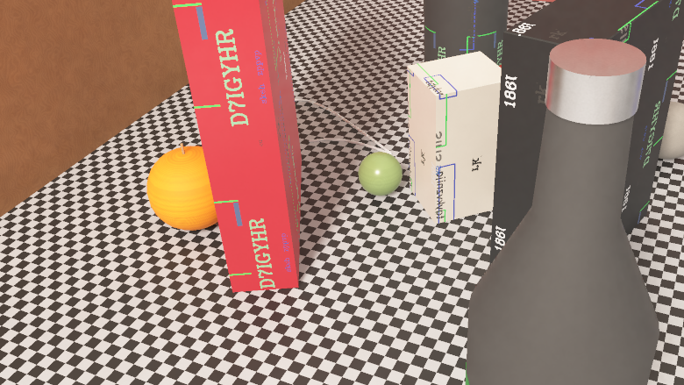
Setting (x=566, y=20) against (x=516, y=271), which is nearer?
(x=516, y=271)

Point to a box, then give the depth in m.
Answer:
(453, 134), 0.617 m

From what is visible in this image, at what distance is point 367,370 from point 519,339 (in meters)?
0.264

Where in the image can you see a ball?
[380,174]

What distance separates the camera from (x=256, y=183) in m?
0.545

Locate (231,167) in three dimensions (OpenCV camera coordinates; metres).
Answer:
(-0.083, -0.019, 0.536)

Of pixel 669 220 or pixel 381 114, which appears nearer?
pixel 669 220

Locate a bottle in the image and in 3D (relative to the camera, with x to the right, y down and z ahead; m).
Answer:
(569, 262), at (0.083, 0.025, 0.263)

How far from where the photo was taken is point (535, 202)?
10.58 inches

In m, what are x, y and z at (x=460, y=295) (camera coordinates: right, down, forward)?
(0.096, 0.084, 0.584)

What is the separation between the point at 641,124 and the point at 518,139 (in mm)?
120

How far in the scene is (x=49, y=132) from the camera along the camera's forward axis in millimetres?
797

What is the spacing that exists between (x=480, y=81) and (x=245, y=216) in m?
0.225

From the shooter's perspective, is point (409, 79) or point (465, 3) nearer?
point (409, 79)

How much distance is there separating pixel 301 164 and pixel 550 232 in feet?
1.687

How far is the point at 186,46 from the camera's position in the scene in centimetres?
48.2

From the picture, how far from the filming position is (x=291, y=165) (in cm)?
63.1

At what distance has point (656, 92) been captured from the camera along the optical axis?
555 mm

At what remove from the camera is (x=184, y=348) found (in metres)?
0.556

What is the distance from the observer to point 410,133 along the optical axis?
67.4 centimetres
